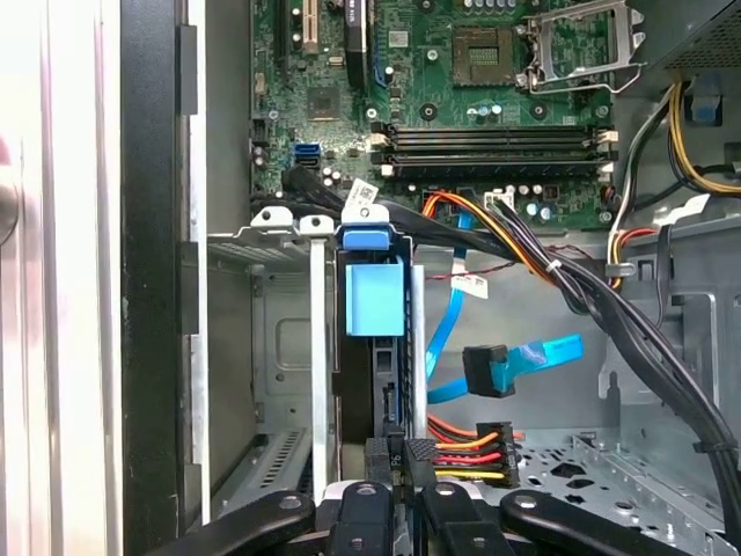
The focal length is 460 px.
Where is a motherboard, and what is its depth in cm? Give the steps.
Location: (402, 95)
Opposite edges: (254, 115), (611, 115)
Size in the image = 611 − 254 = 357 px
True size ≈ 24.3 cm
Distance = focal length × true size ÷ size in the image = 460 × 24.3 ÷ 357 = 31.3 cm
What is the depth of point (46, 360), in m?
0.326
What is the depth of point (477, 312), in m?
0.325
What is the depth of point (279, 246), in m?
0.211
